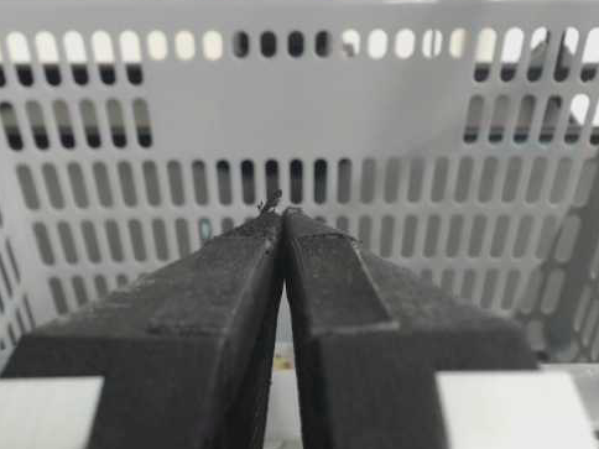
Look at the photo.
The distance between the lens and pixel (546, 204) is 55.0 cm.
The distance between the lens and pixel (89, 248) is 56.5 cm.
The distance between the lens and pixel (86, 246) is 55.3 cm.
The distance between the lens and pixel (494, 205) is 55.1 cm.
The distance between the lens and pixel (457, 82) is 47.9 cm.
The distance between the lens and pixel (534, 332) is 61.0 cm.
